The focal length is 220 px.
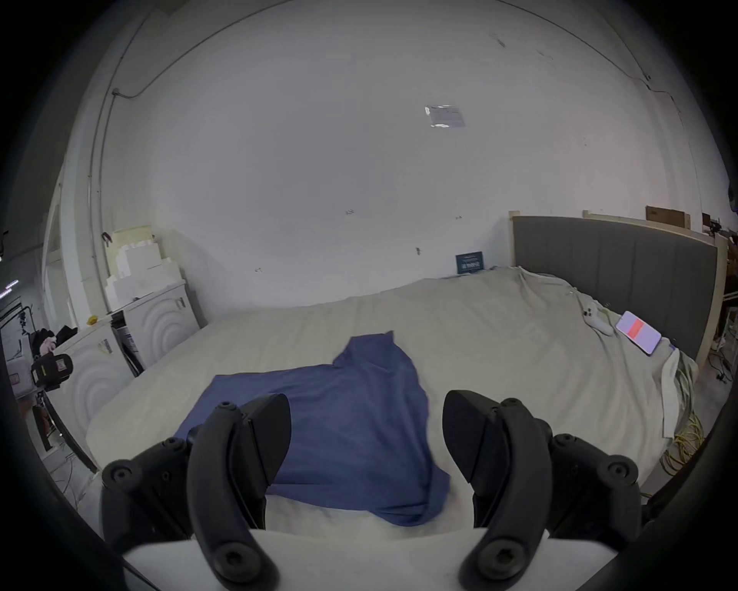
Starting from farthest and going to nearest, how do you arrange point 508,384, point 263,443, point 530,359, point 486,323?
point 486,323 → point 530,359 → point 508,384 → point 263,443

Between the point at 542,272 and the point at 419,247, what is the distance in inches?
26.80

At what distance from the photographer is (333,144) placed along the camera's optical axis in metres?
1.038

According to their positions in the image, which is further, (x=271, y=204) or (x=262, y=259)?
(x=262, y=259)

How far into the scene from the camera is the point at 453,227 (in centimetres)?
116.8

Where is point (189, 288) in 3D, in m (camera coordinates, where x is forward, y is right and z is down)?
(1.315, -1.383, -0.059)

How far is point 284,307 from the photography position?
132.2 centimetres

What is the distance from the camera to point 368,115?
3.207ft

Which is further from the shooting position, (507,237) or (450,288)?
(507,237)

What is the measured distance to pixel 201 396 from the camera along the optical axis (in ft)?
1.640

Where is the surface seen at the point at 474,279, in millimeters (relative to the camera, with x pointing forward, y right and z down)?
(1043, 539, -87)

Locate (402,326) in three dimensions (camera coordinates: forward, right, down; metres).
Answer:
(0.754, 0.116, 0.105)

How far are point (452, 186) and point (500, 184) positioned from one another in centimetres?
33.0

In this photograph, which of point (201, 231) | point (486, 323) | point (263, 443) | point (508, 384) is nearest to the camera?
point (263, 443)

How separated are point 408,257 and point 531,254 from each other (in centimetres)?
68.4

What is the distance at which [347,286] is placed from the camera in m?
1.282

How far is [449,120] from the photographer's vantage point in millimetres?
964

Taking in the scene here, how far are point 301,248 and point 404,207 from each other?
632 millimetres

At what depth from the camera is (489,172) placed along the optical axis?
3.455ft

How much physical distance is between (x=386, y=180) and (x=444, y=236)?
0.456 m

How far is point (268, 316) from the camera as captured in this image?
3.725ft

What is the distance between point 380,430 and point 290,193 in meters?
1.235

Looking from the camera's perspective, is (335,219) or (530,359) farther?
(335,219)
